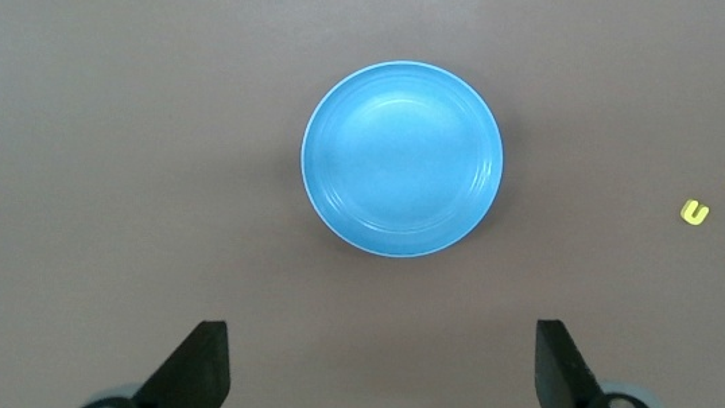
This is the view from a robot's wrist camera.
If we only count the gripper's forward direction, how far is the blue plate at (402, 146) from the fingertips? Approximately 36.8 cm.
